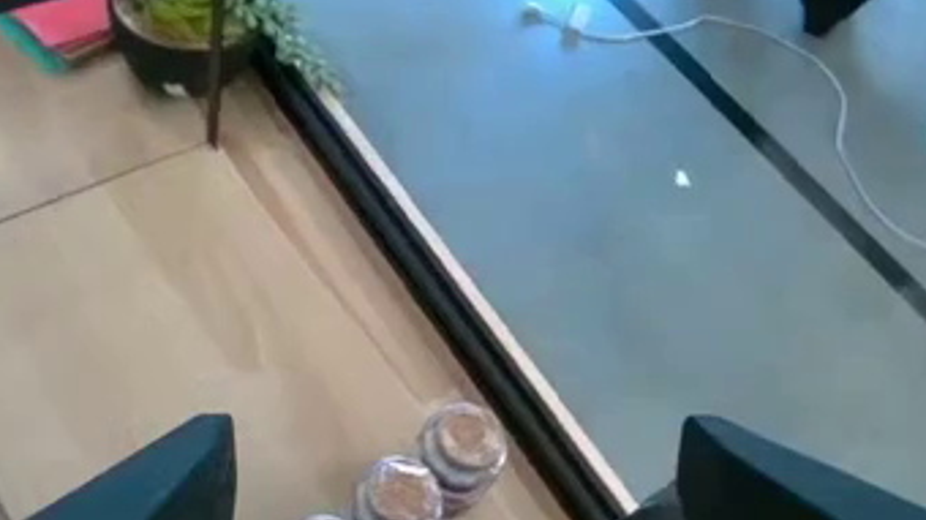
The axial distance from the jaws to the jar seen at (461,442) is 24.5 cm.
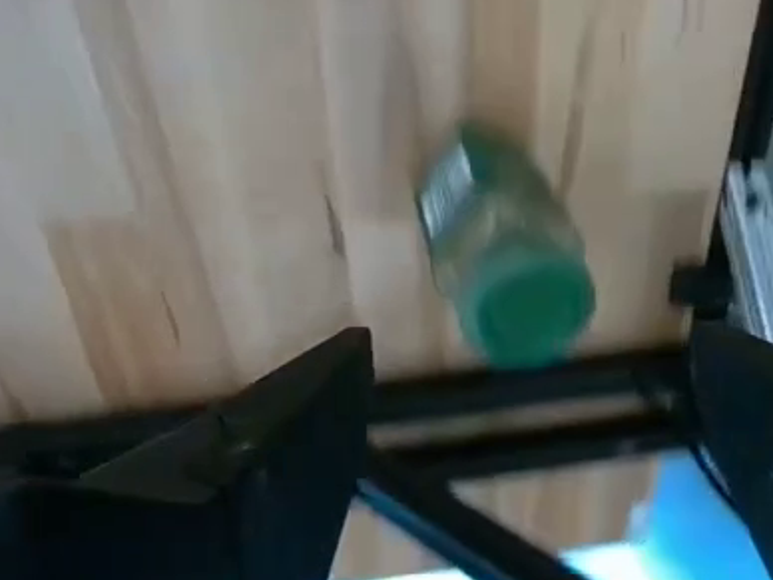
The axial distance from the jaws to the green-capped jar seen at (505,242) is 9.6 cm.
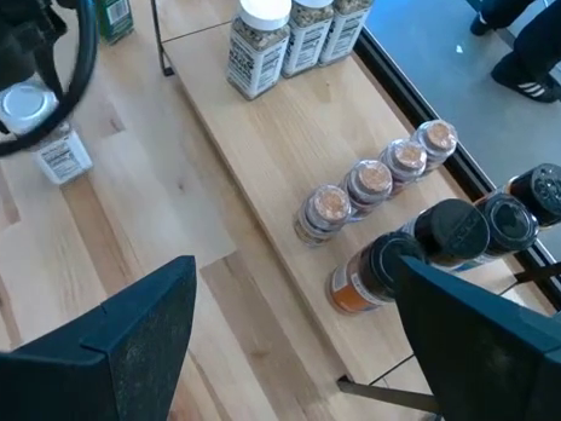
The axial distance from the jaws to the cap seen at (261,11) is 26.8 cm.
